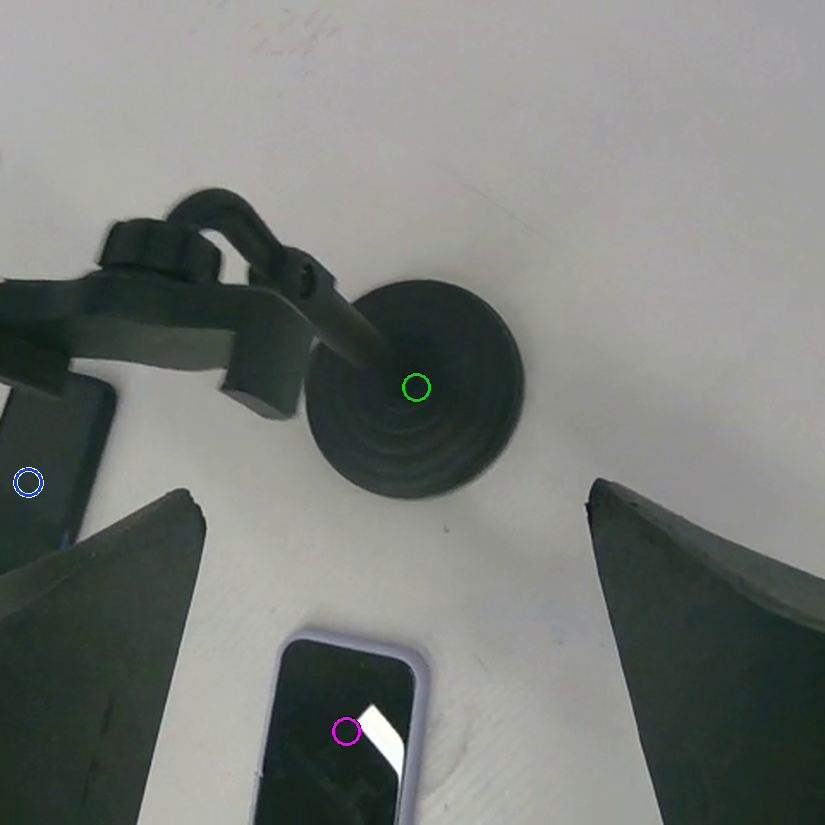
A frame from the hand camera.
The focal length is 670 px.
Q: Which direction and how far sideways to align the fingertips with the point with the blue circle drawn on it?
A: 0.218 m to the left
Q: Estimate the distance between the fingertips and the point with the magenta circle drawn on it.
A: 0.206 m
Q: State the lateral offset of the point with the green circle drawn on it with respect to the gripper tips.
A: 0.009 m to the right
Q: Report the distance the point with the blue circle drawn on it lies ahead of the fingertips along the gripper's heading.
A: 0.140 m
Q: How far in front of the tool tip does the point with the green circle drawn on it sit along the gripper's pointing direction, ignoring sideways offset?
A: 0.141 m
